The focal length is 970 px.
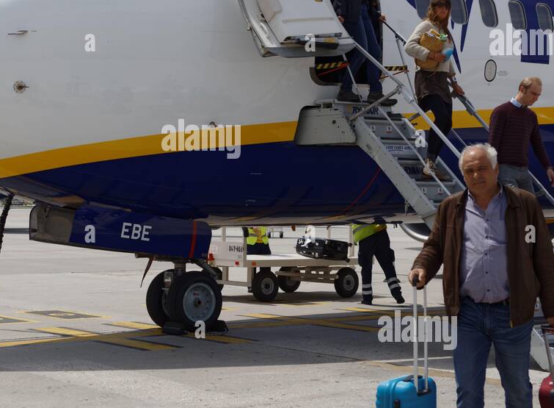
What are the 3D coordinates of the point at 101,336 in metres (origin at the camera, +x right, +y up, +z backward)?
(-2.14, -1.62, -11.76)

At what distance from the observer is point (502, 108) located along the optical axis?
973cm

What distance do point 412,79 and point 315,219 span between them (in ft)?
6.82

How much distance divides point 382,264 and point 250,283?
2269 mm

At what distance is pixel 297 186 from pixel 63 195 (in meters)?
2.70

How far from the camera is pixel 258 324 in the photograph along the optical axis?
529 inches

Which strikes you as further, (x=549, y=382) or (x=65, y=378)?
(x=65, y=378)

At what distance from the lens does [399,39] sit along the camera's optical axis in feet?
38.3

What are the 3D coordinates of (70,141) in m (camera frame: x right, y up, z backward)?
(-2.15, 0.65, -9.94)

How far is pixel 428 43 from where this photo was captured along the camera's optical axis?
10296mm

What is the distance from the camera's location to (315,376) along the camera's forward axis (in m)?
9.35

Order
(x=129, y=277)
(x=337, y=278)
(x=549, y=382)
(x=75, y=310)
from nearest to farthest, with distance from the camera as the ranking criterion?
(x=549, y=382), (x=75, y=310), (x=337, y=278), (x=129, y=277)

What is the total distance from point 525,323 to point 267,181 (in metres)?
5.51

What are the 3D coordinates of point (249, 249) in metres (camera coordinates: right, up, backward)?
(-0.53, -0.86, -18.35)

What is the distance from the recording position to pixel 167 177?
415 inches

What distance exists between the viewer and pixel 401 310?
613 inches

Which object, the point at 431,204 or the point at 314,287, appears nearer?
the point at 431,204

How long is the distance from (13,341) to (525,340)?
7095 mm

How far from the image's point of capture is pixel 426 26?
10407 millimetres

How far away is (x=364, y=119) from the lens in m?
11.0

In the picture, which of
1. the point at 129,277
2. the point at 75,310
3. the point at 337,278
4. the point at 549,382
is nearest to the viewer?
the point at 549,382

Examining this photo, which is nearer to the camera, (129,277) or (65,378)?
(65,378)

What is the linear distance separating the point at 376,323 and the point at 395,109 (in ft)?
11.1
